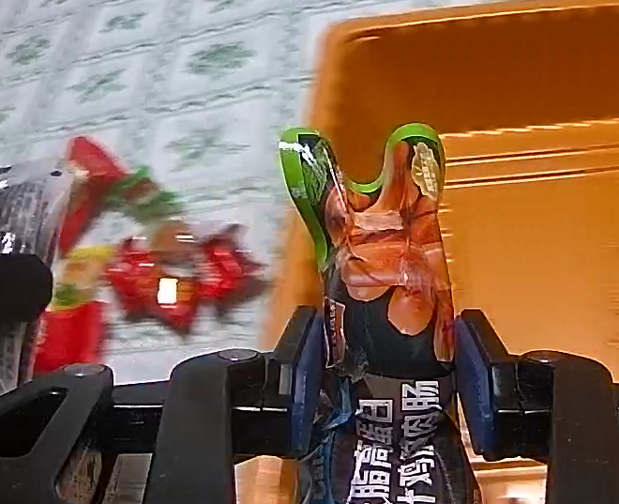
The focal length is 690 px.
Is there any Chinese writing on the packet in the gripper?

Yes, in white characters.

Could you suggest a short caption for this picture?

A gripper holds a packet with pictures of sausages on it beside an orange bin.

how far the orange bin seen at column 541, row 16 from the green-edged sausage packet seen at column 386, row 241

about 237 mm

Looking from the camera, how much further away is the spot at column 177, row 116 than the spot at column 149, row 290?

about 109 mm

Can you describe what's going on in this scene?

A black gripper is holding a dark packet with green edges, Chinese lettering and pictures of sausages. An orange bin is on the right, and some blurry red, shiny wrapped items lie on a pale patterned tablecloth to the left.

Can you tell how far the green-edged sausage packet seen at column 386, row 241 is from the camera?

about 136 mm

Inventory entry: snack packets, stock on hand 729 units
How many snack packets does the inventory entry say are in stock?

The entry lists 729 units in stock.

